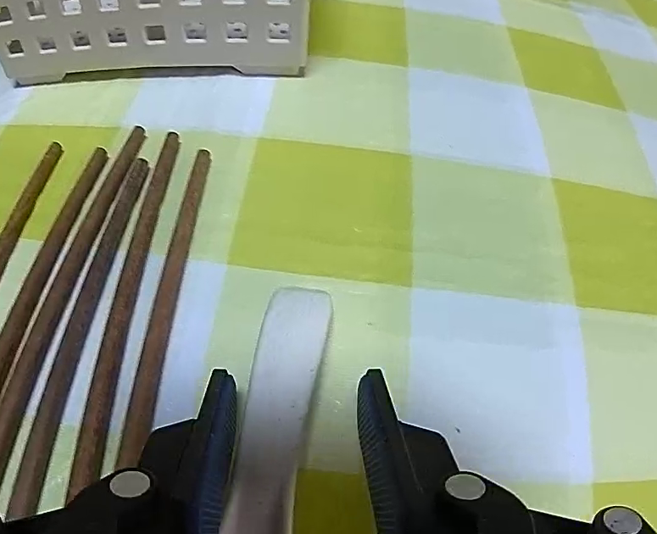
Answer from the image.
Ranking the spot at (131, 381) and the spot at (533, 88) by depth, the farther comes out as the spot at (533, 88).
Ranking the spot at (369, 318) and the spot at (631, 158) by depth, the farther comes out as the spot at (631, 158).
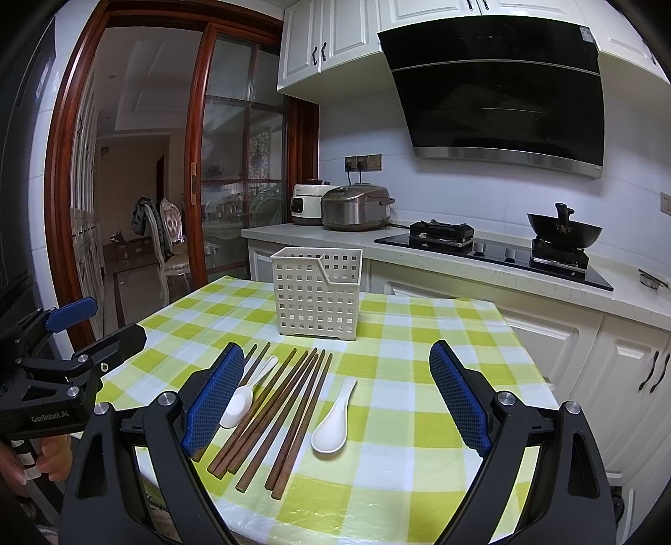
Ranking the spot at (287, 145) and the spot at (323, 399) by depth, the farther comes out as the spot at (287, 145).
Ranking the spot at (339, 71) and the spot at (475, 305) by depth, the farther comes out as the spot at (339, 71).
